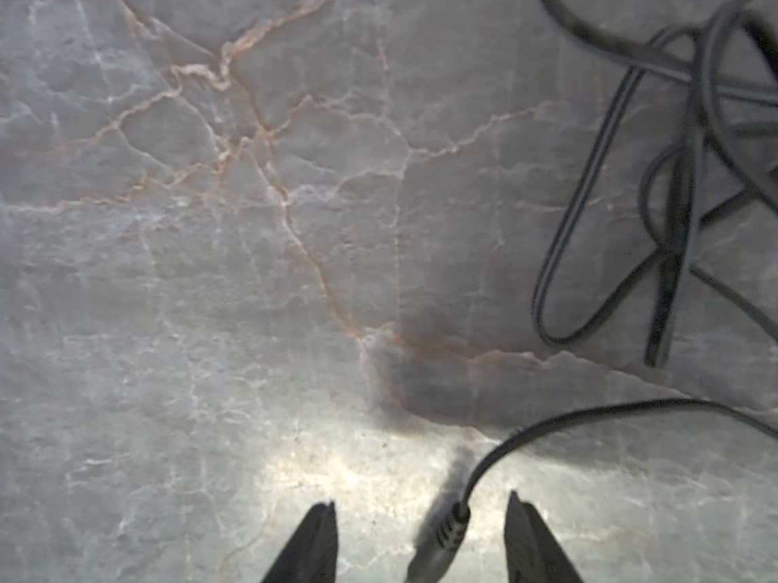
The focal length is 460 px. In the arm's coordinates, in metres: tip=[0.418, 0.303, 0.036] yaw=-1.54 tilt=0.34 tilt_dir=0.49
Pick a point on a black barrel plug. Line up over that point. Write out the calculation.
Black barrel plug: pixel (433, 554)
Spot straight below the gripper: (428, 467)
Error right in the picture ≈ 0.001 m
Error up in the picture ≈ -0.022 m
Picture right, in the arm's axes = (cos(yaw), sin(yaw)) = (cos(-1.54), sin(-1.54)) = (0.031, -1.000)
Picture up, in the arm's axes = (-sin(yaw), cos(yaw)) = (1.000, 0.031)
Move = error right × picture right + error up × picture up = 0.001 × (0.031, -1.000) + (-0.022) × (1.000, 0.031) = (-0.022, -0.002) m
Target = tip + move = (0.418, 0.303) + (-0.022, -0.002) = (0.396, 0.301) m
Distance to move = √((-0.022)² + (-0.002)²) = 0.022 m
Lined up before moving (within 0.02 m)? 0.022 ≥ 0.02, so no
